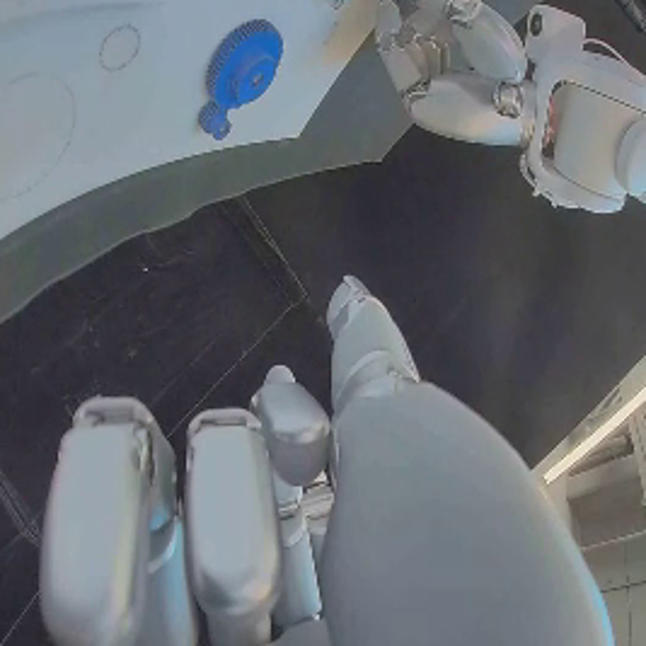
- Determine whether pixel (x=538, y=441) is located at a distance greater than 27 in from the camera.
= Yes.
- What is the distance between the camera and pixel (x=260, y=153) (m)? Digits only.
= 0.380
